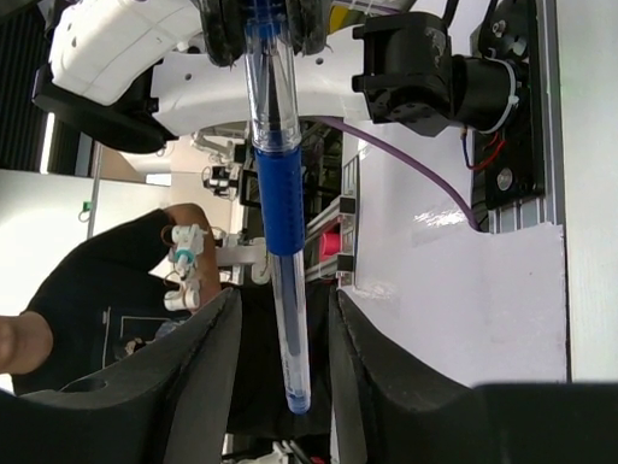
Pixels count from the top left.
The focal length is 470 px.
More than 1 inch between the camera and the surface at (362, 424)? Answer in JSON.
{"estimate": true}
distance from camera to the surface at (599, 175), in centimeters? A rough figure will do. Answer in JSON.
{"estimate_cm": 34}
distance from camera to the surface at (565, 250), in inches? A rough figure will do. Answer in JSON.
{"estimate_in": 14}
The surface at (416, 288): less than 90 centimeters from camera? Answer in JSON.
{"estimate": true}
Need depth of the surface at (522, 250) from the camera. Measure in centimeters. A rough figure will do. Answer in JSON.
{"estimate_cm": 41}
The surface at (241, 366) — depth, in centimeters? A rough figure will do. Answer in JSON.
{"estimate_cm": 107}
